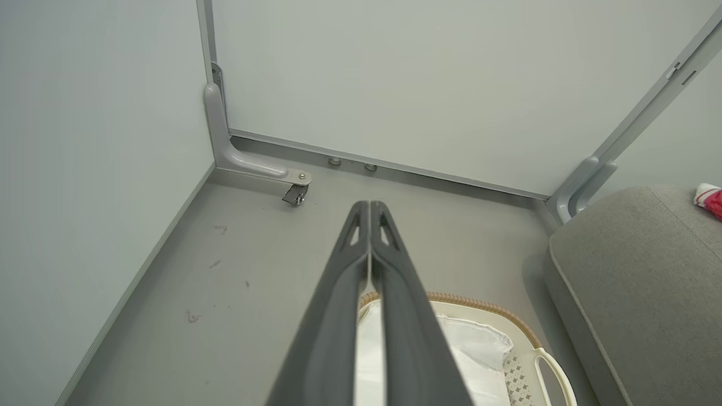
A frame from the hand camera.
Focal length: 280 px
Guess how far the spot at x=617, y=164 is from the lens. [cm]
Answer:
Approximately 73.8 centimetres.
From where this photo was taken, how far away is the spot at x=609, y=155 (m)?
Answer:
Approximately 0.718 metres.
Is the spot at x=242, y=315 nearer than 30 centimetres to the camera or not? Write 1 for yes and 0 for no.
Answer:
0
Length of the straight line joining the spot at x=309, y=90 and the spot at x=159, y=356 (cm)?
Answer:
Approximately 56.2 centimetres.
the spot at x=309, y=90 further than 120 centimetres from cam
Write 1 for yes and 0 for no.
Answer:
0
